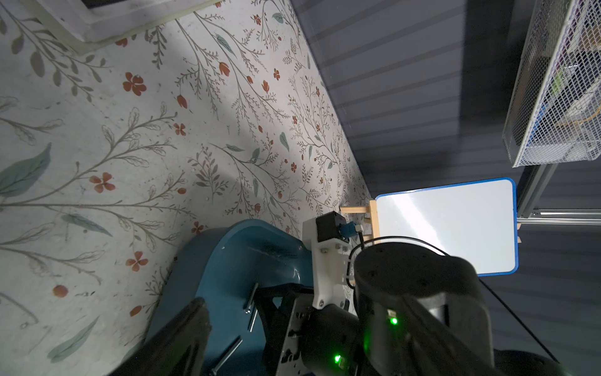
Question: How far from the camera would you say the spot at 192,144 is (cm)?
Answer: around 20.9 cm

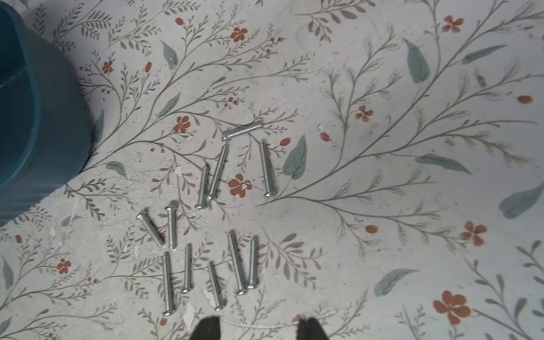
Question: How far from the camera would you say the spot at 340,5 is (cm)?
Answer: around 24.4 cm

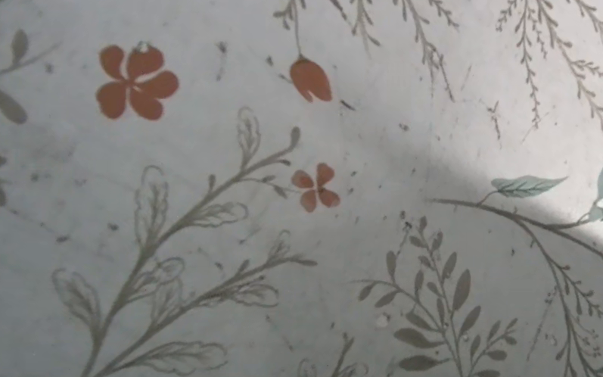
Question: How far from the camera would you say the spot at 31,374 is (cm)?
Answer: around 12.3 cm

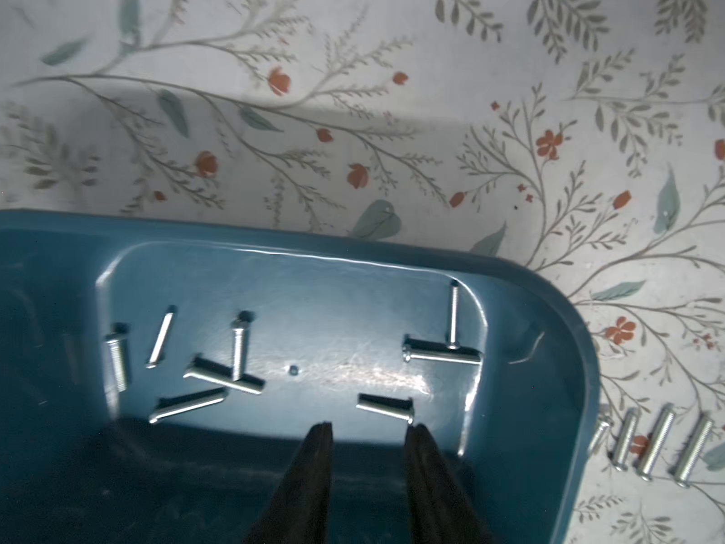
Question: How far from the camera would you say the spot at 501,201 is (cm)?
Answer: around 15.9 cm

